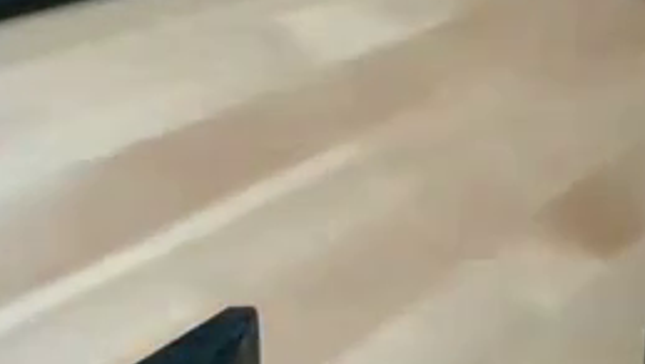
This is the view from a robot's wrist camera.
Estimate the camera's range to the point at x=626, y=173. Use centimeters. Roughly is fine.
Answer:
~51 cm
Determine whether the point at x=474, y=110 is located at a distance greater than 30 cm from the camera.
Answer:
yes
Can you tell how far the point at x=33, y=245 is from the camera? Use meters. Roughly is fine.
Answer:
~0.35 m
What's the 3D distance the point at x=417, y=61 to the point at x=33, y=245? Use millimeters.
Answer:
~270 mm
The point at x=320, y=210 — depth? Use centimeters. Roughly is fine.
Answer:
~41 cm
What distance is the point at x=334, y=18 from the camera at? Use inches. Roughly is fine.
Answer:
~21 in
